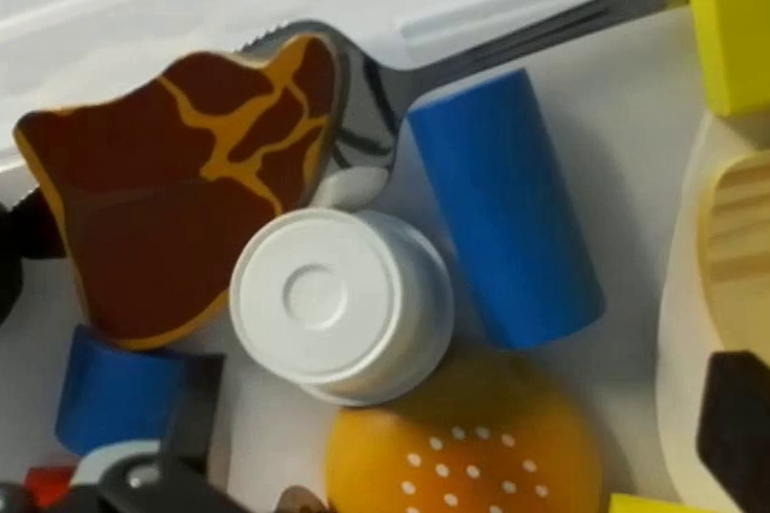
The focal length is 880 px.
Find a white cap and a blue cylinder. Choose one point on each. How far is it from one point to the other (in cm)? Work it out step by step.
White cap: at (313, 298), depth: about 18.6 cm
Blue cylinder: at (507, 205), depth: about 19.9 cm
Difference in the image plane: about 4.8 cm
Depth difference = 19.9 - 18.6 = 1.3 cm
Straight-line distance = sqrt(difference in the image plane^2 + depth difference^2) = sqrt(4.8^2 + 1.3^2) = 5.0 cm
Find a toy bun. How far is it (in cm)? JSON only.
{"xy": [457, 502], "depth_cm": 21.7}
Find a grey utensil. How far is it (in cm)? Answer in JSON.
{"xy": [613, 9], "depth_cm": 21.1}
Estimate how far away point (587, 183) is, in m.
0.219
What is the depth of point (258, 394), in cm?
24.1
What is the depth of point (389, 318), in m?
0.181
